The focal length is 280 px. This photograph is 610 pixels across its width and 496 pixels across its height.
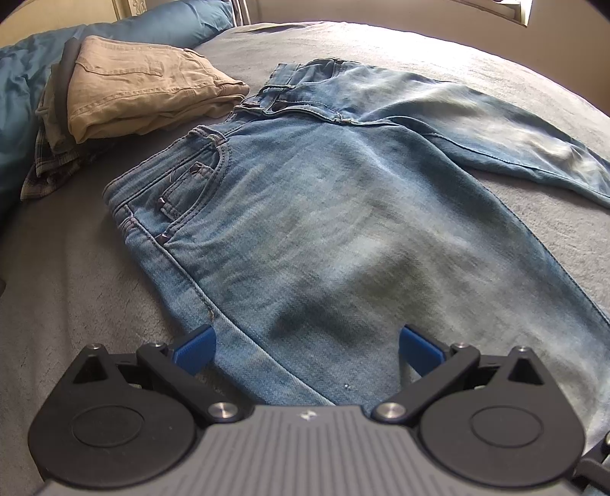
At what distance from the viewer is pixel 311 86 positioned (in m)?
0.301

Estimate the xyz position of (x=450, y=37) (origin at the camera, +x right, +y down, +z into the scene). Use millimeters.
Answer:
(710, -1106, 944)

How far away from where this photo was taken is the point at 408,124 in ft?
0.755

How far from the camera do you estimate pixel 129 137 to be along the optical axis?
30.3 cm

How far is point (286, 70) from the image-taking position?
0.352 m

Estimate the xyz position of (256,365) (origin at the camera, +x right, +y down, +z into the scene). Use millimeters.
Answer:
(-27, 56, 142)

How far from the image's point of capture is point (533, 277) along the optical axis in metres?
0.159

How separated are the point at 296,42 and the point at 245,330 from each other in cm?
61.7

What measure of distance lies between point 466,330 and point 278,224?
0.455 feet

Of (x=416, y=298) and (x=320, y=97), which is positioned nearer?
(x=416, y=298)

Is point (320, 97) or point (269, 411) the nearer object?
point (269, 411)

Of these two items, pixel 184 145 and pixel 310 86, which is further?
pixel 310 86

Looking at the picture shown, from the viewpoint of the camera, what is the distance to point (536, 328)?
143 mm

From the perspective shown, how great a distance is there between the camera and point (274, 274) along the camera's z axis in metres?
0.171

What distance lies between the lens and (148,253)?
0.610ft

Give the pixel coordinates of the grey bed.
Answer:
(69,305)

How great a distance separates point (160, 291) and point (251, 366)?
0.083 meters

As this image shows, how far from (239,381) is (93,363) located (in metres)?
0.080
